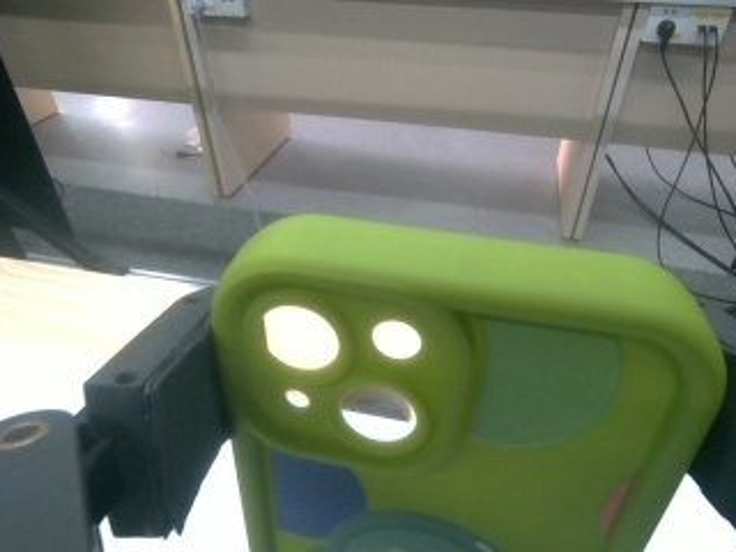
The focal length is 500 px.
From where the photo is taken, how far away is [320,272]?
2.85 inches

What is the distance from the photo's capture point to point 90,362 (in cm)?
31.7

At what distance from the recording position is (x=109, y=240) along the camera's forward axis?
1624 mm

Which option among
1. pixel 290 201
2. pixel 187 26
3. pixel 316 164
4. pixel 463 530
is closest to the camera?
pixel 463 530

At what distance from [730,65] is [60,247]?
5.696ft

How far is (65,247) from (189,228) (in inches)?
15.32

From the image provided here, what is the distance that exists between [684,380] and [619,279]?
0.017 metres

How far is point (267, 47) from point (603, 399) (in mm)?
1548

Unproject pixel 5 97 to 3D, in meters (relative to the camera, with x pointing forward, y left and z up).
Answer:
(1.132, 0.799, 0.394)

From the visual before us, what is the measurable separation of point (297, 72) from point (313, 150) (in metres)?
0.629

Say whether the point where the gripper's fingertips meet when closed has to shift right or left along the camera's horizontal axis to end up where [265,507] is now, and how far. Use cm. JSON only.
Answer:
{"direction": "left", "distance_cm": 3.3}

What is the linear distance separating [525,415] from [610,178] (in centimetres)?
205.8

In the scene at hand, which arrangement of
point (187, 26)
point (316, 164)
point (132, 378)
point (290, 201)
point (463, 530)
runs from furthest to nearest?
point (316, 164)
point (290, 201)
point (187, 26)
point (463, 530)
point (132, 378)

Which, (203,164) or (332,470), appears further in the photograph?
(203,164)

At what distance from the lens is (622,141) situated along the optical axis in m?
1.366

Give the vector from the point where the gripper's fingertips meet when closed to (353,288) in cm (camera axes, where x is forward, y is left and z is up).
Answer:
(-4.0, 1.6, 0.5)

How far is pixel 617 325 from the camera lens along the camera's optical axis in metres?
0.067

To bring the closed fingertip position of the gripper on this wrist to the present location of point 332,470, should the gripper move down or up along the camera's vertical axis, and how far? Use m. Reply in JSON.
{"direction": "down", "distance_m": 0.028}

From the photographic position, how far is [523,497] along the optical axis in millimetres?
84

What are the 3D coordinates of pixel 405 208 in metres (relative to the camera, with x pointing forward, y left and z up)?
(1.738, -0.135, 0.236)

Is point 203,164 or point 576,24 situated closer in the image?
point 576,24

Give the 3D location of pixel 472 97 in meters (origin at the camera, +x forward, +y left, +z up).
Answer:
(1.402, -0.298, 0.505)

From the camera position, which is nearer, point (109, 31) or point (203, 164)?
point (109, 31)

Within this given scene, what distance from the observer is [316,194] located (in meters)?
1.801

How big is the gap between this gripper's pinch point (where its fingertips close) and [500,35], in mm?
1362

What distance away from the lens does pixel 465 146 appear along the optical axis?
211.5cm

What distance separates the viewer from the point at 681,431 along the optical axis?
7.2cm
